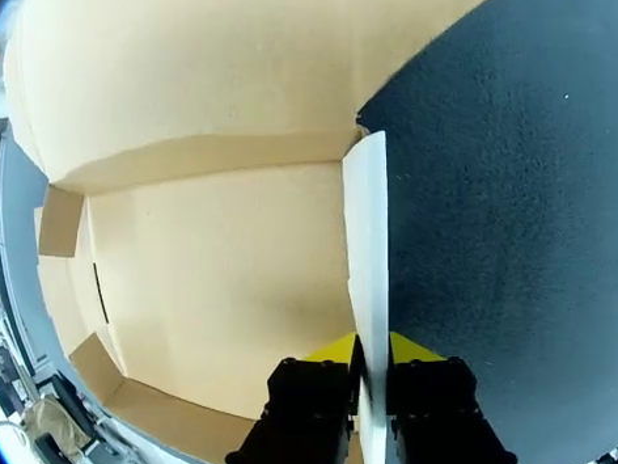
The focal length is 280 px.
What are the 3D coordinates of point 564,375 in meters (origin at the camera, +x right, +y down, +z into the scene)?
(0.134, 0.083, 0.086)

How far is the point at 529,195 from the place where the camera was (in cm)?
8.4

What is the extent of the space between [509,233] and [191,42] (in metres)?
0.179

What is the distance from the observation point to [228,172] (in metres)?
0.113

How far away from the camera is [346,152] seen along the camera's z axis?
0.328 feet

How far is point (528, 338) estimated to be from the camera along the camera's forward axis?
9.0 cm

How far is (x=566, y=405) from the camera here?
86mm

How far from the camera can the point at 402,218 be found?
0.099 meters

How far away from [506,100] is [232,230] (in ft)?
0.417

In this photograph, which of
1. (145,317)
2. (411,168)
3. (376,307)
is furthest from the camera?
(145,317)

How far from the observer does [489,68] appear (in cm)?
8.0

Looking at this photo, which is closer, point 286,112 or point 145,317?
point 286,112

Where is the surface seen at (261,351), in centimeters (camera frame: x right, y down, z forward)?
(-2.5, 5.6, 12.2)

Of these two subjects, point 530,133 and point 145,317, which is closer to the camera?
point 530,133

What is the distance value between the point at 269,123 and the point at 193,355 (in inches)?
4.96

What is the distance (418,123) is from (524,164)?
47 millimetres

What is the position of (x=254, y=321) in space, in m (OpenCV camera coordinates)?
(-0.026, 0.040, 0.120)

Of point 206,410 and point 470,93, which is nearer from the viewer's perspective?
point 470,93

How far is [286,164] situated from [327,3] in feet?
0.255

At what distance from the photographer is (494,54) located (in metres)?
0.078

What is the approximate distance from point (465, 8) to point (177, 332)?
8.52 inches

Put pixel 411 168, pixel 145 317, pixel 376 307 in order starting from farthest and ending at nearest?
pixel 145 317, pixel 411 168, pixel 376 307

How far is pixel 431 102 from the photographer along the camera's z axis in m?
0.089
